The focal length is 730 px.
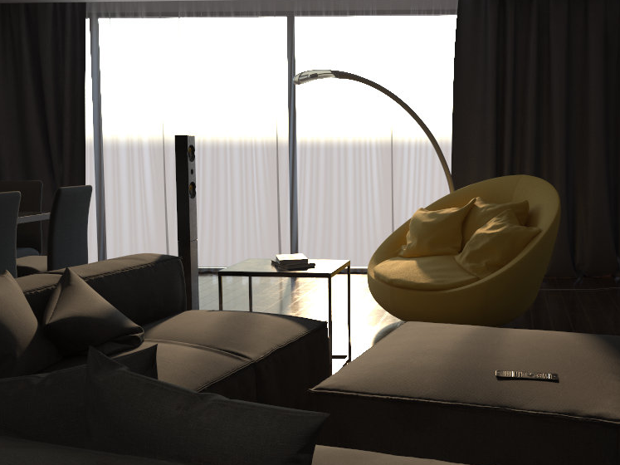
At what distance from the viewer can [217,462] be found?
4.30 ft

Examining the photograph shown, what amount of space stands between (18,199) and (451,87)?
13.0 ft

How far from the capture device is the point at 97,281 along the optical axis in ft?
10.8

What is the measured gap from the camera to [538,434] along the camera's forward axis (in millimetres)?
2172

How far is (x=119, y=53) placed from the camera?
722 cm

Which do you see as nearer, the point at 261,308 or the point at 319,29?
the point at 261,308

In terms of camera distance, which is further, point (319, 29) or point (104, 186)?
point (104, 186)

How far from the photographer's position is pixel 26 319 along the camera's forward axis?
2.68m

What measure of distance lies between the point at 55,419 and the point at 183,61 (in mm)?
5957

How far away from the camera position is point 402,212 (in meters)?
6.92

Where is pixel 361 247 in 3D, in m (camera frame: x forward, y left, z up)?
(7.00, -0.49, -0.15)

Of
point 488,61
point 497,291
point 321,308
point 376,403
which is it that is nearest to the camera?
point 376,403

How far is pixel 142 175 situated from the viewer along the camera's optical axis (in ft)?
23.9

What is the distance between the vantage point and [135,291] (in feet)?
11.3

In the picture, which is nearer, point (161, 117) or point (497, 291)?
point (497, 291)

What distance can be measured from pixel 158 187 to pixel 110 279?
4048 millimetres

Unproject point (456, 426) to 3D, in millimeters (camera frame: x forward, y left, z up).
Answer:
(2284, -458, -611)

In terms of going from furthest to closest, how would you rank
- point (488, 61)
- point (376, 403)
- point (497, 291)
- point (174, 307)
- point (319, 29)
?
1. point (319, 29)
2. point (488, 61)
3. point (497, 291)
4. point (174, 307)
5. point (376, 403)

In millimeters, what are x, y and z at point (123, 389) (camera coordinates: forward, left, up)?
(1387, 330, -280)

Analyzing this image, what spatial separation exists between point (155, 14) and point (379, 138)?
7.95 feet

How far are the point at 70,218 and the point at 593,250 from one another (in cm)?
432

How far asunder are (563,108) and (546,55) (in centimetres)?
51

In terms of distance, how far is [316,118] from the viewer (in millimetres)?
6932
